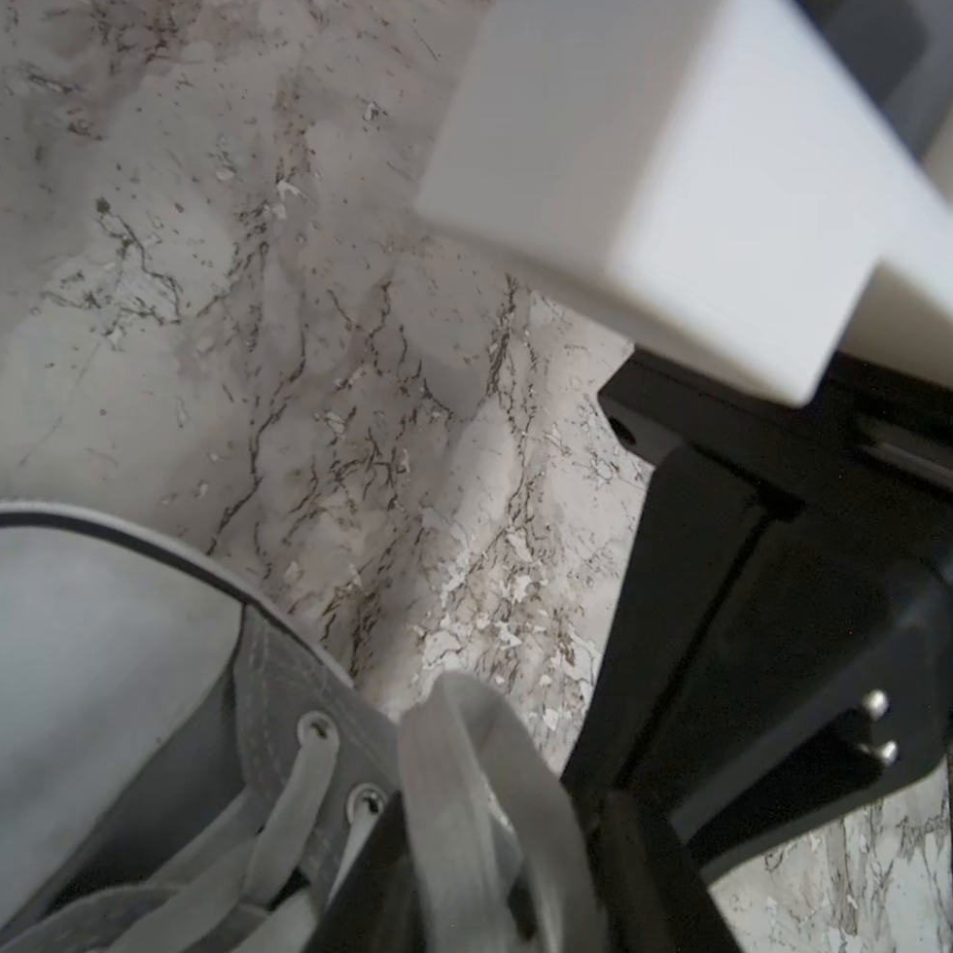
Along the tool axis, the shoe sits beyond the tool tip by 0.7 cm.
